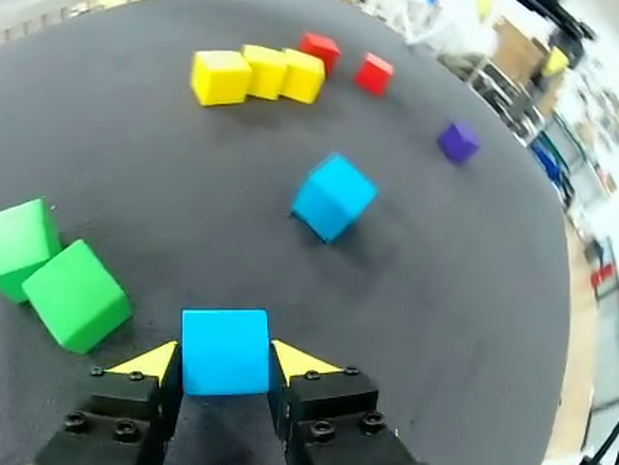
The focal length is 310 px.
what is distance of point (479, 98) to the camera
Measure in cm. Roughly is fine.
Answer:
51 cm.
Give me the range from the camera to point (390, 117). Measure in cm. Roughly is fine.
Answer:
29 cm.
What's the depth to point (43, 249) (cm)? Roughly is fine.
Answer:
8 cm.
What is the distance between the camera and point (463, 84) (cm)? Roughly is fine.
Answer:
51 cm.
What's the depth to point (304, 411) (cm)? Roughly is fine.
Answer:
7 cm.
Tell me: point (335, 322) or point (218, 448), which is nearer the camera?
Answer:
Point (218, 448).
